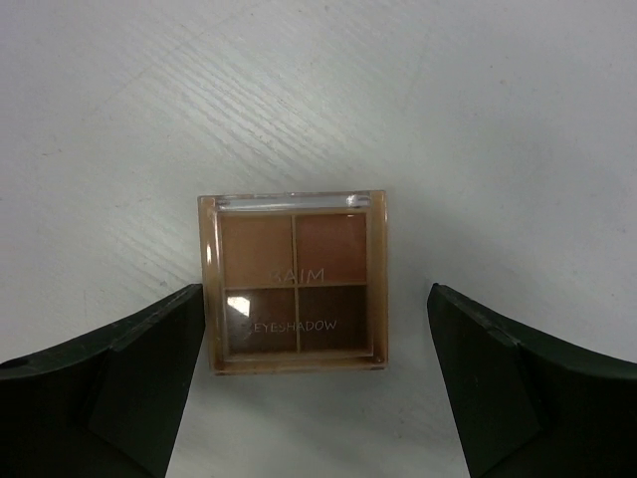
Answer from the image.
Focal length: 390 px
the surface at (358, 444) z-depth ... 0.16 metres
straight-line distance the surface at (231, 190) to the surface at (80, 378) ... 0.09 metres
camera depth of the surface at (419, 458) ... 0.16 metres
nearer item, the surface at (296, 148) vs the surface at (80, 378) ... the surface at (80, 378)
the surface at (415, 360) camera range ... 0.16 metres
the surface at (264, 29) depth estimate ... 0.14 metres
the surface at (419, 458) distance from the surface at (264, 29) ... 0.18 metres
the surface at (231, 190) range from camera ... 0.15 metres
